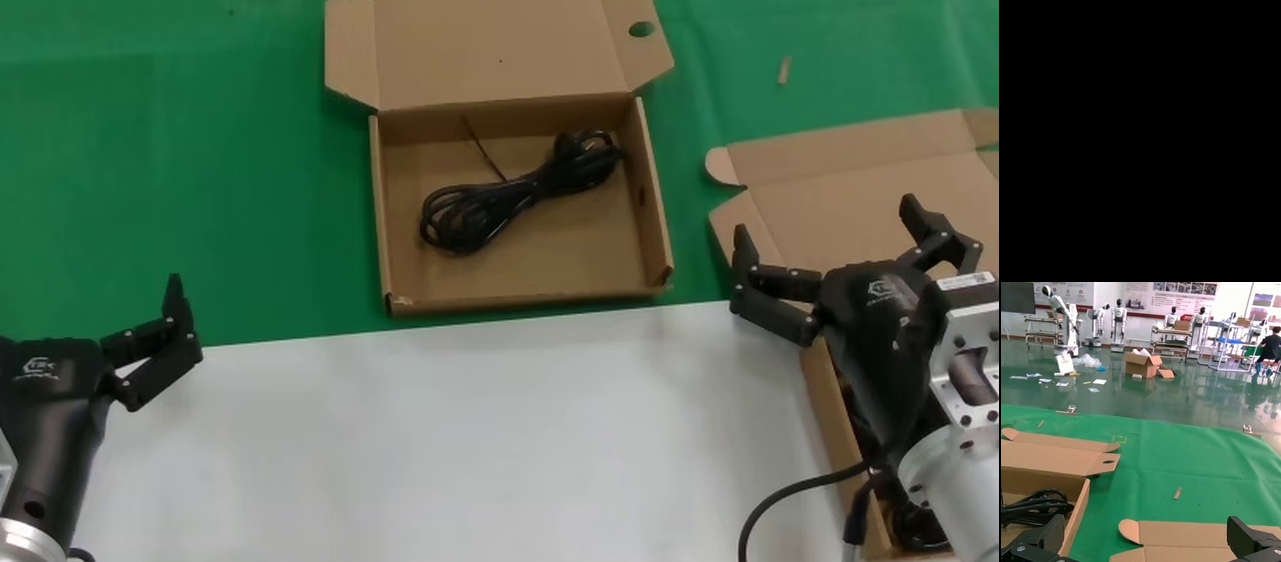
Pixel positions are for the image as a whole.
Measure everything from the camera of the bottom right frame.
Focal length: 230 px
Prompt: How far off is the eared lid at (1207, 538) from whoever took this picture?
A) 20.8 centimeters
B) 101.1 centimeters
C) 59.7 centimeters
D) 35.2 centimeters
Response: D) 35.2 centimeters

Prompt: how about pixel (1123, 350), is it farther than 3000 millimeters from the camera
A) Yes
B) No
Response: A) Yes

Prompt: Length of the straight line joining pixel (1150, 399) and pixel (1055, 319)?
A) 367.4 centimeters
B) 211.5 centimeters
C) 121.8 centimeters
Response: A) 367.4 centimeters

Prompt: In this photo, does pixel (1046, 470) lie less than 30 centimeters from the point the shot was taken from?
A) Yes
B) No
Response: B) No

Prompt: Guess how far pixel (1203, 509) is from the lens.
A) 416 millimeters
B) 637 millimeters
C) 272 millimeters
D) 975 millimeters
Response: A) 416 millimeters

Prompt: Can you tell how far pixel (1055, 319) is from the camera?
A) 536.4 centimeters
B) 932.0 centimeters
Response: A) 536.4 centimeters

